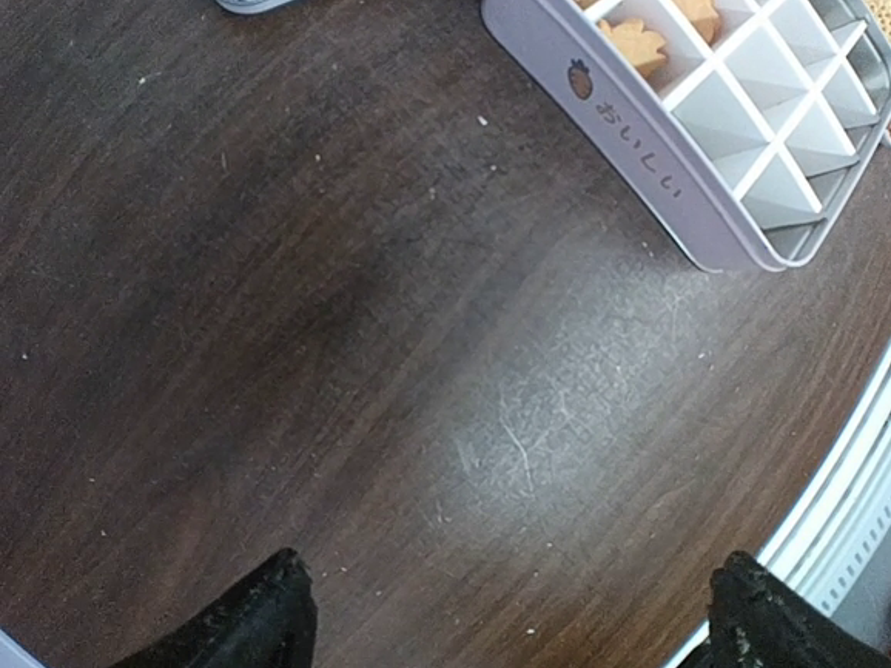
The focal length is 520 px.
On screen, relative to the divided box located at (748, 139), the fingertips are lower.
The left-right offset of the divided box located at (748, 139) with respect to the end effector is 10.3 centimeters to the right.
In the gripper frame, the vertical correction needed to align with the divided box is 7.5 centimeters up.
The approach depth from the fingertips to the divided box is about 15.5 centimeters.
